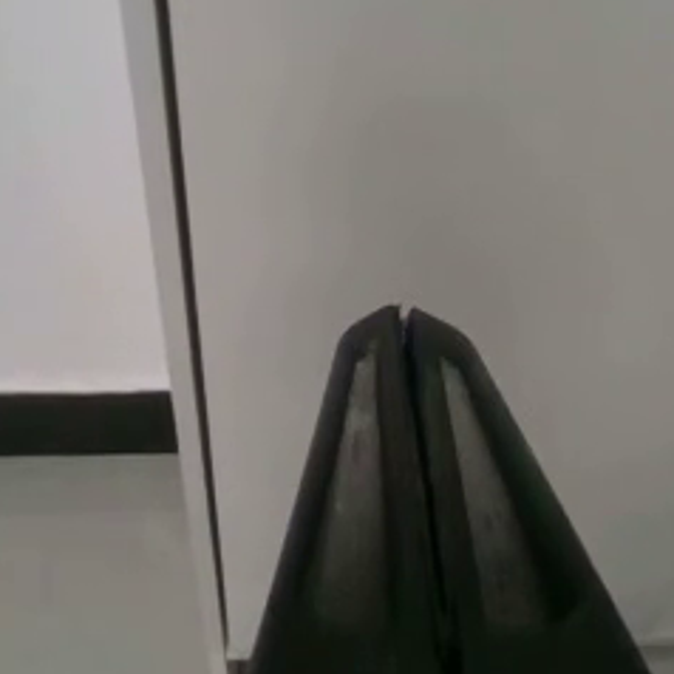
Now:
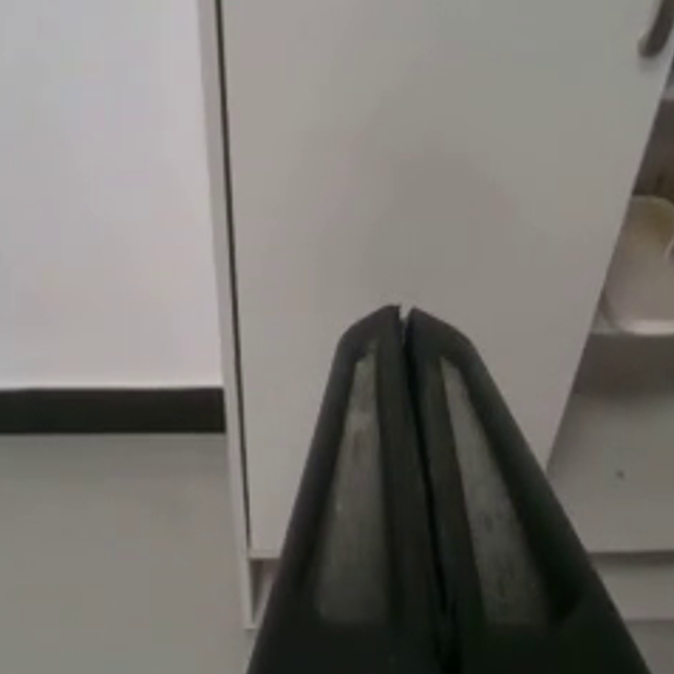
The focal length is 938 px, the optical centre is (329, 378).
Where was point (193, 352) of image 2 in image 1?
[143, 346]
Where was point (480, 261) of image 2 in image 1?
[669, 125]
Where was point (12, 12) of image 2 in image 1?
out of view
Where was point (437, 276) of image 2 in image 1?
[578, 158]
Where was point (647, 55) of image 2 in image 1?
out of view
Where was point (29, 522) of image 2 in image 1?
out of view
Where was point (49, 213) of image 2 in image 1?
out of view
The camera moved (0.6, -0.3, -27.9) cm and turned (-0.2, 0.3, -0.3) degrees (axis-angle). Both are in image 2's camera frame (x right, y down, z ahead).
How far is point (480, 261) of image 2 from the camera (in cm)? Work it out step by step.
Match in image 1: (669, 125)
Lens distortion: small
With the camera's turn undone = (669, 125) rotated by (0.2, -0.3, 0.3) degrees = (665, 124)
Disparity in x = 665 - 480 = 185 px
Pixels from centre = 665 - 329 = 336 px
Depth = (focal length × move right - pixels from centre × move ahead) / disparity = (938 × 0.6 - 336 × (-27.9)) / 185 = (562.8 - (-9374.4)) / 185 = 9937.2 / 185 = 53.7 cm
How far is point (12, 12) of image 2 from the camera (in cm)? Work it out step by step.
Match in image 1: out of view, so can't triangulate
Depth ≈ 67.8 cm
